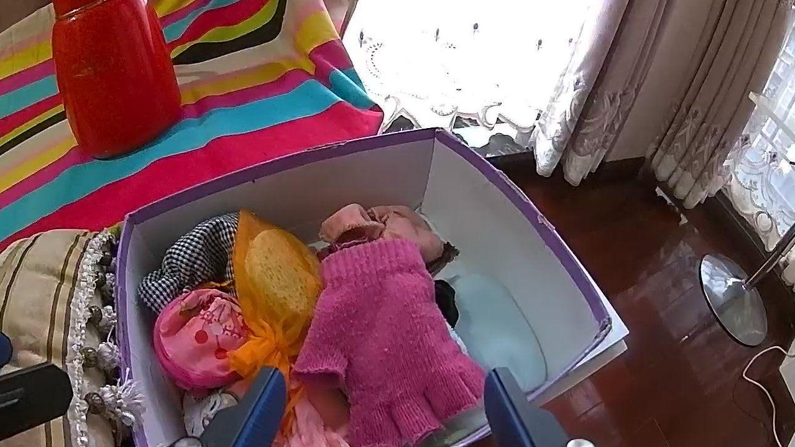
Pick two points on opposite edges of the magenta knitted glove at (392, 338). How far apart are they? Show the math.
True size ~ 9.5 cm
Edge pixels: (309, 382), (440, 313)
Size in the image = sqrt((440 - 309)**2 + (382 - 313)**2) = 148 px
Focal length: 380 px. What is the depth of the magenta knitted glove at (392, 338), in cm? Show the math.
Distance from the camera = focal length * true size / size in the image = 380 * 9.5 / 148 = 24.4 cm
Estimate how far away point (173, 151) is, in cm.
32.0
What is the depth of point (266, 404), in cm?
9.7
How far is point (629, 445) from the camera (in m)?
0.779
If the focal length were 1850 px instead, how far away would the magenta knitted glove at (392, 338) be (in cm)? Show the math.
Distance from the camera = focal length * true size / size in the image = 1850 * 9.5 / 148 = 118.8 cm
